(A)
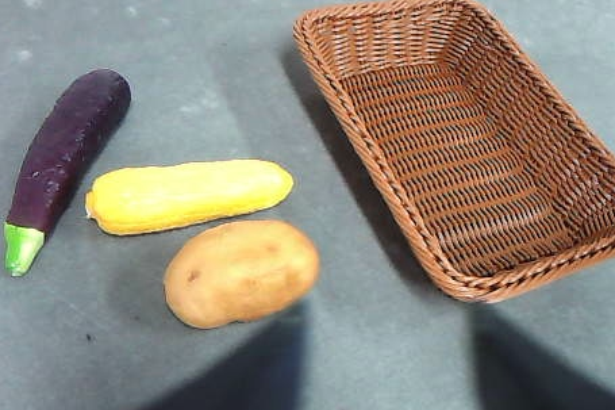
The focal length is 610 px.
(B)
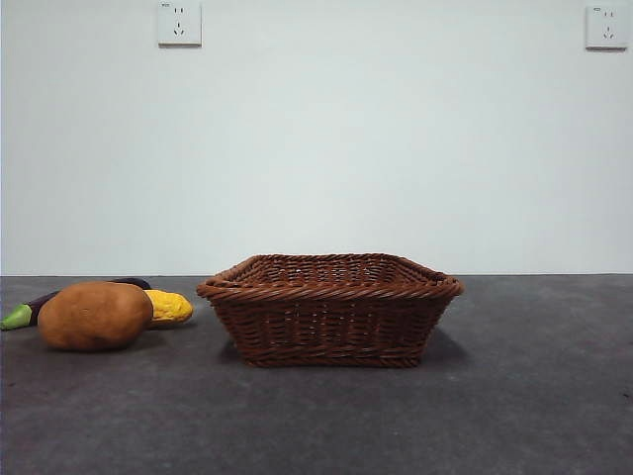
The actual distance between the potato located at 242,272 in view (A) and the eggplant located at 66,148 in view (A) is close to 0.156 m.
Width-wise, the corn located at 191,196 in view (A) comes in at 0.042 m.
